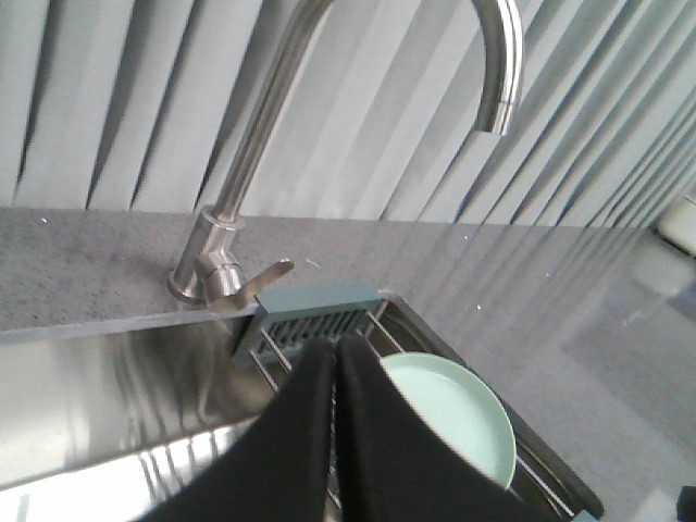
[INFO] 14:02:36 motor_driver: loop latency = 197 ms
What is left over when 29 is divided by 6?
The remainder is 5, since 6 times 4 is 24.
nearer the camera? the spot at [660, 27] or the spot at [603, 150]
The spot at [660, 27]
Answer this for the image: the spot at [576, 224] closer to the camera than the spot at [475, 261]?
No
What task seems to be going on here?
It looks like dishes are being handled at a sink, though the exact task isn't clear.
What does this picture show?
It shows a kitchen sink with a tall metal faucet and a pale green plate in a dark rack beside it.
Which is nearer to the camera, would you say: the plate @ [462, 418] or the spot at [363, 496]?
The spot at [363, 496]
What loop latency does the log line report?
197 ms
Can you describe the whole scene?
A curved metal faucet stands on a speckled grey counter behind a steel sink, with pale vertical folds or panels behind it. To the right of the sink, a pale green round plate sits in a dark rack or tray. A blurry dark shape, likely part of the gripper, comes up from the bottom of the view, and a blurry whitish object is at the right edge.
